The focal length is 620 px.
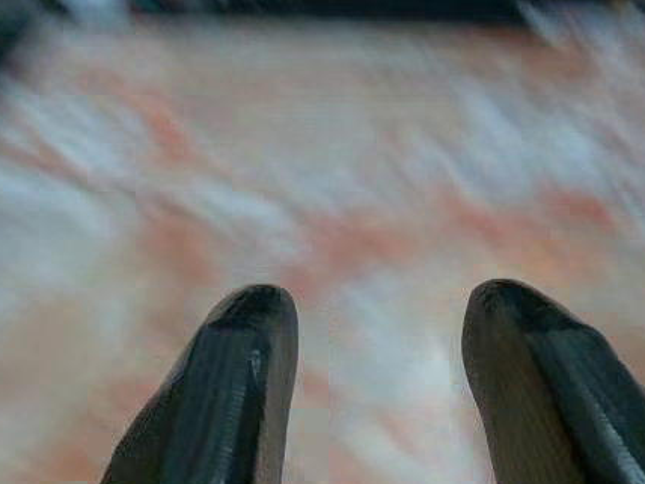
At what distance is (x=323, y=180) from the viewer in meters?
0.463

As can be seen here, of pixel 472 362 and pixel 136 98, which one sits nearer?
pixel 472 362

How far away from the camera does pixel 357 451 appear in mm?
280

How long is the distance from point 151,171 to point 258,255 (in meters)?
0.130

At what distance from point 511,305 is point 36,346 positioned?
0.989ft

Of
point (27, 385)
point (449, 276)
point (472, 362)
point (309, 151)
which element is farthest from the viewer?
point (309, 151)

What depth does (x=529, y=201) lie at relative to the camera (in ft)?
1.489

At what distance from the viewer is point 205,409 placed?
0.205 ft

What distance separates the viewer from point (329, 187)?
1.489 feet

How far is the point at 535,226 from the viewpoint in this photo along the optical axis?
0.428 metres

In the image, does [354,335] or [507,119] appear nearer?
[354,335]

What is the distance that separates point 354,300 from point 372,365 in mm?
50

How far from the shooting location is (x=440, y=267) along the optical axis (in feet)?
1.268

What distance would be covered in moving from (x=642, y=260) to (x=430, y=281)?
15.1 cm

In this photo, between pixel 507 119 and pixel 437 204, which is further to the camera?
pixel 507 119

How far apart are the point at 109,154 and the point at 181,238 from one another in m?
0.128

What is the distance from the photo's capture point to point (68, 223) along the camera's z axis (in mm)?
409

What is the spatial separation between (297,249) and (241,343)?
324 millimetres

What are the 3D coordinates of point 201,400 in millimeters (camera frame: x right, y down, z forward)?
(-13, 17, 63)

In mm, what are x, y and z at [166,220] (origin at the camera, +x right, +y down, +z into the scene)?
(-105, -14, 414)

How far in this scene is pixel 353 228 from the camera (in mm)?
416

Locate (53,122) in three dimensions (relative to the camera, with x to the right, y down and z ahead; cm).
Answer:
(-22.5, -9.9, 51.6)

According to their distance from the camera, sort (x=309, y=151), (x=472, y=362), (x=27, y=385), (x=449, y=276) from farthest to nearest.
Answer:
(x=309, y=151)
(x=449, y=276)
(x=27, y=385)
(x=472, y=362)
